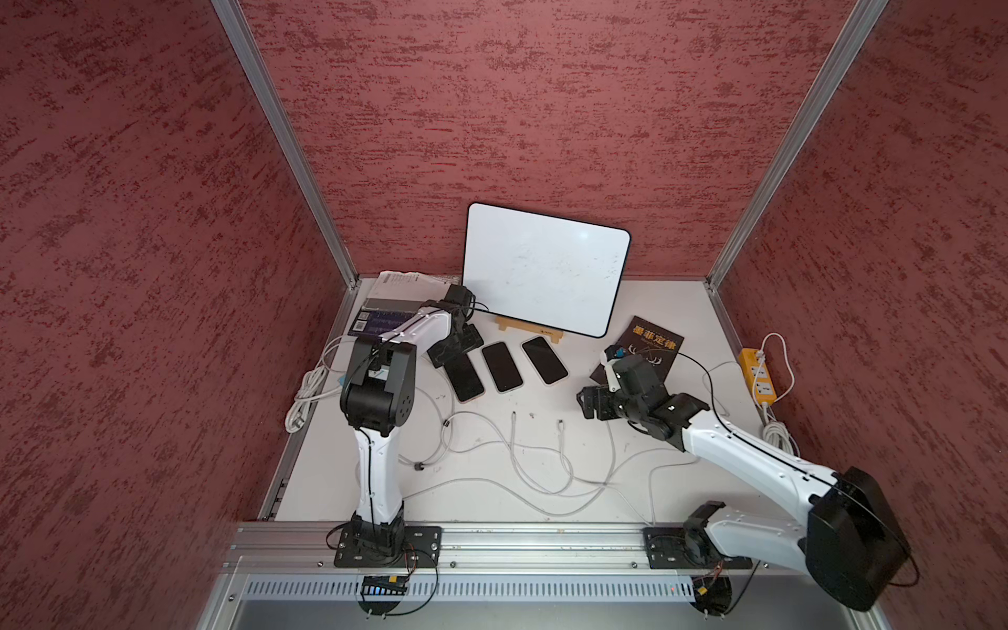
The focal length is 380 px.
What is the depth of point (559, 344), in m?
1.067
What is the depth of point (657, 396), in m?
0.655
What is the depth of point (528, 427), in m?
0.918
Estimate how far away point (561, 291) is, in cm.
99.8
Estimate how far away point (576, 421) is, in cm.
91.8
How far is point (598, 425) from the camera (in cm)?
91.9
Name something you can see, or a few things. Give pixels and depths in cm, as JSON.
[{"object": "phone with white case", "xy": [505, 375], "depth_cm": 99.5}, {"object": "wooden board stand", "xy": [503, 322], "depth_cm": 107.1}, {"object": "black phone on right", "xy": [548, 365], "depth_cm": 101.3}]
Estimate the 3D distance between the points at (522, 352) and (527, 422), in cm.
19.9
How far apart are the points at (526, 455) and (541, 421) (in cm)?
8.8
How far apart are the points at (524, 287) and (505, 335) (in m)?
0.161
